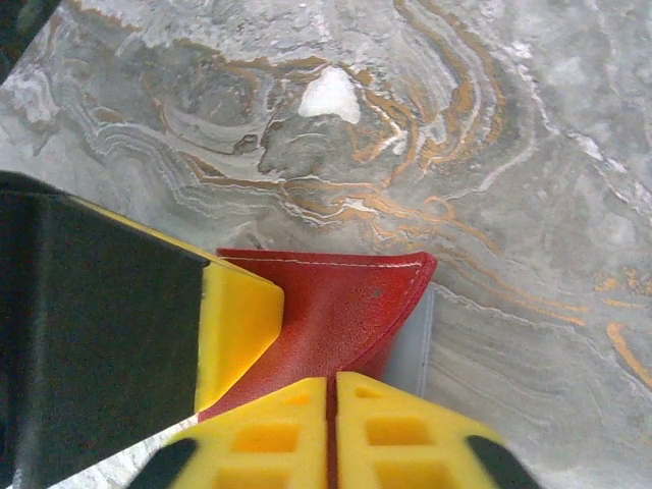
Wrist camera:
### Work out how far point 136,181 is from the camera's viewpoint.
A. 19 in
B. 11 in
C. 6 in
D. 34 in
C. 6 in

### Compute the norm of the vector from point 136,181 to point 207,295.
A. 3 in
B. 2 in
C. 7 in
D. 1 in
A. 3 in

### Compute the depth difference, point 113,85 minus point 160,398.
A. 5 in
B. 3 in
B. 3 in

